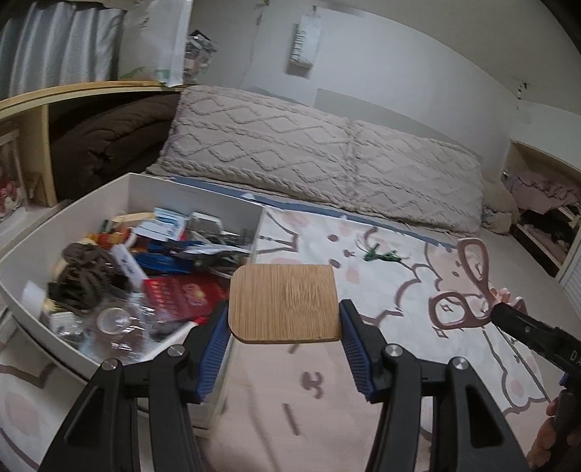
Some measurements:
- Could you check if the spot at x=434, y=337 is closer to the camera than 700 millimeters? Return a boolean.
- true
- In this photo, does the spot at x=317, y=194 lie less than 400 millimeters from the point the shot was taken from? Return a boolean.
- false
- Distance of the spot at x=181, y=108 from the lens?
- approximately 681 millimeters
